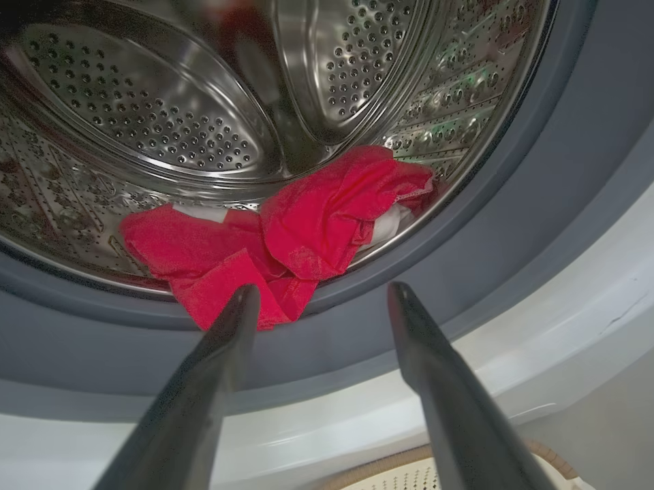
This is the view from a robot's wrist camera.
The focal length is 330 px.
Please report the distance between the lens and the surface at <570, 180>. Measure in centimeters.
17.8 centimeters
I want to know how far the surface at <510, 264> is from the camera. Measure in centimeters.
19.5 centimeters
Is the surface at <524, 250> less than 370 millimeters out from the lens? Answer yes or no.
yes
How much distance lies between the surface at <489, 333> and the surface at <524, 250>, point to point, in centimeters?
5.2 centimeters
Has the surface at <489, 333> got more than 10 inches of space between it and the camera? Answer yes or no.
no
